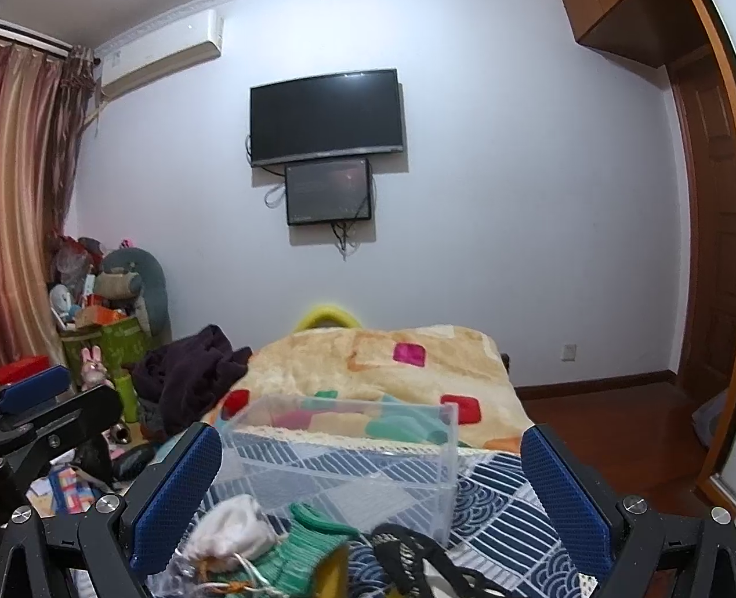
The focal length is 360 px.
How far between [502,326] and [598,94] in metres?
1.439

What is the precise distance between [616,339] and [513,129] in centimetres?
125.8

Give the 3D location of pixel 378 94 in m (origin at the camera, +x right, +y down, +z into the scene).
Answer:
(0.047, -0.948, 1.471)

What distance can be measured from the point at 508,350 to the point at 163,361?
1.533m

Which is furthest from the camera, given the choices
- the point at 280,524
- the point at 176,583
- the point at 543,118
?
the point at 543,118

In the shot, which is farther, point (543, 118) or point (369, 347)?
point (543, 118)

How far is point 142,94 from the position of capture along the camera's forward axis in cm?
157.8

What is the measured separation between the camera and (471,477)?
36.1 cm

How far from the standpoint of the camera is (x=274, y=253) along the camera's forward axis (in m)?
1.691

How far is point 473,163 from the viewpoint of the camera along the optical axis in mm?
1563

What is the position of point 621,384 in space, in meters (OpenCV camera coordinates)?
(1.496, 0.467, 1.686)

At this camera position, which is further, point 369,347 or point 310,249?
point 310,249

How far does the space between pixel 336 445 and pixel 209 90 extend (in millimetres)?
1917

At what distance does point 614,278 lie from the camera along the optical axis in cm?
160.4

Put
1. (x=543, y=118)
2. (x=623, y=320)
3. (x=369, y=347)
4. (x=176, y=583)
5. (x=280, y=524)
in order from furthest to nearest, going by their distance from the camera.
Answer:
(x=623, y=320)
(x=543, y=118)
(x=369, y=347)
(x=280, y=524)
(x=176, y=583)

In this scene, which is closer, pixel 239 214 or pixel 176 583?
pixel 176 583

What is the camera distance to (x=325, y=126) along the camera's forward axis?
151.0 centimetres

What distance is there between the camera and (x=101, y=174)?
1.660 meters

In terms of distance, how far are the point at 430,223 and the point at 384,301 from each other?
0.431 m

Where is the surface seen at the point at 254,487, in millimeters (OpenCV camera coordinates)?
(-111, 181, 301)

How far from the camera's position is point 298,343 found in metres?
0.989

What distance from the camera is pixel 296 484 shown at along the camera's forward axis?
286mm

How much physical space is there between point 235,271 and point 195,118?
0.893m
